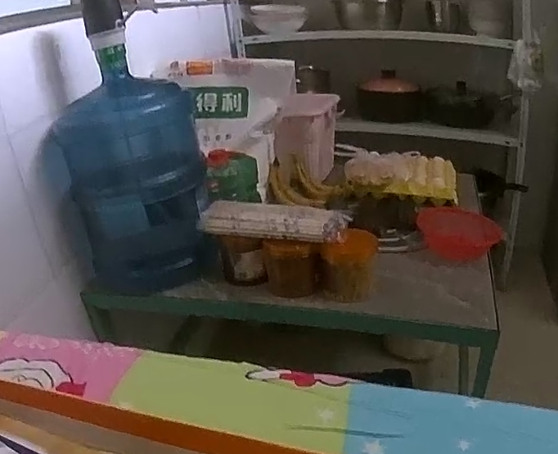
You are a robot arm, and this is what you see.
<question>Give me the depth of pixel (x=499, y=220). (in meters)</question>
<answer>approx. 1.819 meters</answer>
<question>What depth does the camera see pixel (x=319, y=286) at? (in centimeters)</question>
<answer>approx. 88.8 centimeters</answer>
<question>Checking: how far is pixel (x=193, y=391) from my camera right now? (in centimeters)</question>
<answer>approx. 25.8 centimeters</answer>
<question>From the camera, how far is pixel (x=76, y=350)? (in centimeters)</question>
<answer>approx. 30.0 centimeters</answer>
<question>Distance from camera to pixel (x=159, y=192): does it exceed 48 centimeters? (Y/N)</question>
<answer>Y</answer>
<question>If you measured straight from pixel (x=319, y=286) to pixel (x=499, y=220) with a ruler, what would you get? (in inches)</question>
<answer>approx. 48.2 inches</answer>
